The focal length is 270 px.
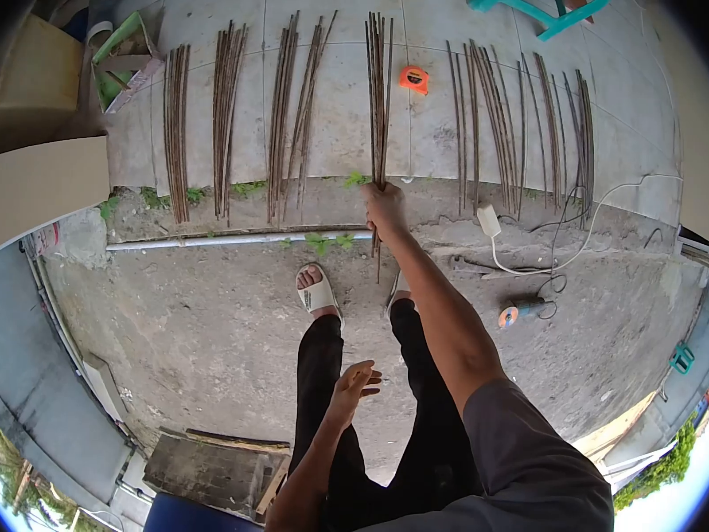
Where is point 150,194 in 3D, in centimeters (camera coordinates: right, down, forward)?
(-67.8, -24.9, 69.9)

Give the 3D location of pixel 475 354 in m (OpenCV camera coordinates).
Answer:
(0.169, 0.121, 0.336)

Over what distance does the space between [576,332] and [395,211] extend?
51.60 inches

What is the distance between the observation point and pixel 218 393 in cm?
112.0

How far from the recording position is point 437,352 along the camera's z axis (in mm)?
375

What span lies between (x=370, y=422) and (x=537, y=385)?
979mm

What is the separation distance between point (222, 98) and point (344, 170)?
1.393 ft

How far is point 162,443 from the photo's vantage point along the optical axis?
47.81 inches

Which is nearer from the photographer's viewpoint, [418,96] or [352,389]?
[352,389]

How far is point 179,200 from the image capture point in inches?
27.66

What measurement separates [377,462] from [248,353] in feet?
3.772

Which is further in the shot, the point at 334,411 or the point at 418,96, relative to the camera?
the point at 418,96

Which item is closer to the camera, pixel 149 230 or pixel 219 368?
pixel 149 230

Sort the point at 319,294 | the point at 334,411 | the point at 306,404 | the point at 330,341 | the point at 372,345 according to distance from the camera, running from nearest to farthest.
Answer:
1. the point at 334,411
2. the point at 306,404
3. the point at 330,341
4. the point at 319,294
5. the point at 372,345

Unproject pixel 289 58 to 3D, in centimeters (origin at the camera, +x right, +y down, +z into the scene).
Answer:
(-17.2, -57.5, 57.4)

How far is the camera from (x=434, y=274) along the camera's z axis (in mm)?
406

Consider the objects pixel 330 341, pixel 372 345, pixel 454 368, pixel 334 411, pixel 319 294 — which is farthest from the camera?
pixel 372 345

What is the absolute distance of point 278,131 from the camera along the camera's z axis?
2.166ft

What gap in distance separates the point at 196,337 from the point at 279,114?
3.040ft

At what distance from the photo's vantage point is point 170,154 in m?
0.649

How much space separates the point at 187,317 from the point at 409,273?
0.958 m

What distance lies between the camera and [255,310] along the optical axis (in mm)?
951

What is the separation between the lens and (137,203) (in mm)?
739
